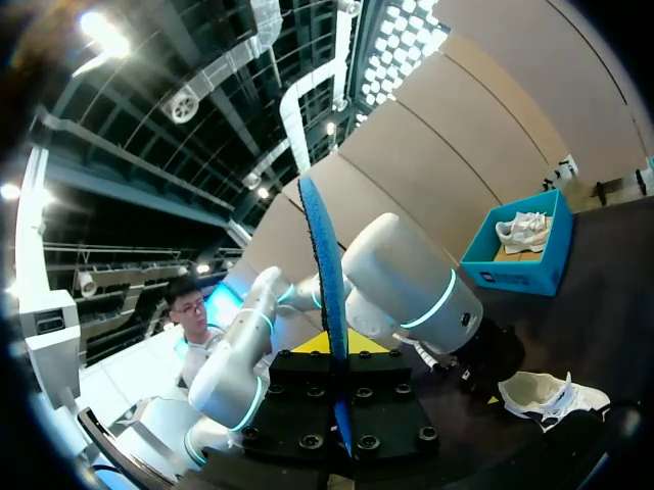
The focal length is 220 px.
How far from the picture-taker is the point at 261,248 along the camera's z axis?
5.964 ft

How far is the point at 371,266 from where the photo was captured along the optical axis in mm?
225

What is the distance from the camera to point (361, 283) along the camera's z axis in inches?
9.39

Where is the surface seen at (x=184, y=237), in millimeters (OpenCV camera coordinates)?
(-5616, -499, 6226)

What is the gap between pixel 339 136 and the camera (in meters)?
7.13

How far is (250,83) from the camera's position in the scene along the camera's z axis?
4318 millimetres

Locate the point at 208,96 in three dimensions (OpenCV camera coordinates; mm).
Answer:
(-3459, -4054, 3724)

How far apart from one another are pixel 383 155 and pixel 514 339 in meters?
1.92

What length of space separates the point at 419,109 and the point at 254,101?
5.66 meters

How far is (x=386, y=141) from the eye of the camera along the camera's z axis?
179.4cm

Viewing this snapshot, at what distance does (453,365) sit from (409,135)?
1904 mm

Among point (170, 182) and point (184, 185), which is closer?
point (170, 182)

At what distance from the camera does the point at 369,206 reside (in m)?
1.82

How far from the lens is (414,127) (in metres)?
1.71

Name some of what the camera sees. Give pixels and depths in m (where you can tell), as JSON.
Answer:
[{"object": "insole", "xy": [324, 265]}, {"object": "teal box", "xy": [522, 250], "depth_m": 0.580}]

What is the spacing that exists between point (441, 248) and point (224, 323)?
2168 millimetres

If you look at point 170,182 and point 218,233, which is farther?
point 218,233

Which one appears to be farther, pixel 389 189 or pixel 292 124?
pixel 292 124
